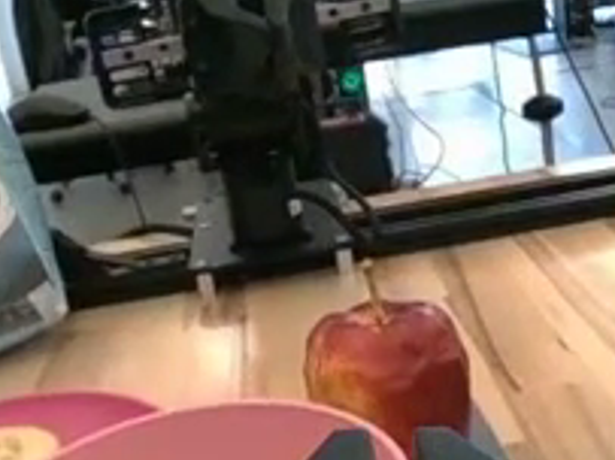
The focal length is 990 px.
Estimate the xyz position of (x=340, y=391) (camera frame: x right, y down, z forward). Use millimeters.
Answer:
(14, 66, 397)

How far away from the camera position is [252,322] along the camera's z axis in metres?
0.67

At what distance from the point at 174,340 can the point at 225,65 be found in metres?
0.19

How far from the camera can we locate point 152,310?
0.73m

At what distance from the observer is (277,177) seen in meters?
0.74

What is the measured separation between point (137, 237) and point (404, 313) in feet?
1.75

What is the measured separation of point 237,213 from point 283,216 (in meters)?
0.03

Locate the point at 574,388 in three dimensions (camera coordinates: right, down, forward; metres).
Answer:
(0.139, 0.083, 0.506)

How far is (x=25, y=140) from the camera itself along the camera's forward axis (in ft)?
3.88

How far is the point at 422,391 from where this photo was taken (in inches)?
15.50

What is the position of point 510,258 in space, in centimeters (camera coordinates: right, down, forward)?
(14.6, 2.1, 70.6)

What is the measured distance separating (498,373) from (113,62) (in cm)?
28.6

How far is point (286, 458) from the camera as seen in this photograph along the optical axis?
0.37 meters

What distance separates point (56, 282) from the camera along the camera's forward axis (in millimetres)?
683

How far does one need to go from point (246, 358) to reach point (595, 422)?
0.747 feet

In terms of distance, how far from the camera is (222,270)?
73.2cm

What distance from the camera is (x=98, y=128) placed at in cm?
118.0
